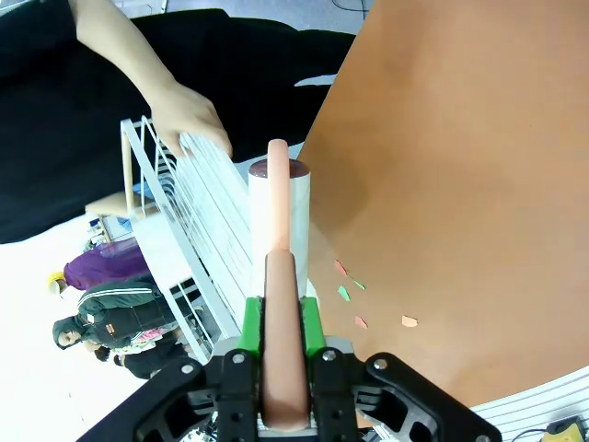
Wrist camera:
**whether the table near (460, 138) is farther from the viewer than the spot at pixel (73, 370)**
No

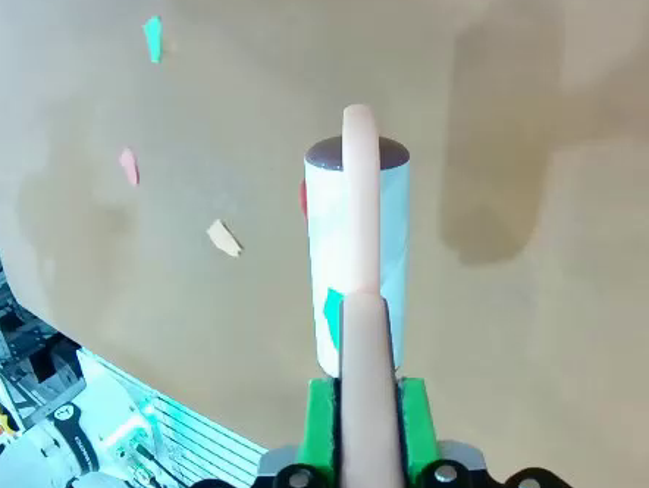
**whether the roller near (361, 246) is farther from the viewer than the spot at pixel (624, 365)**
No

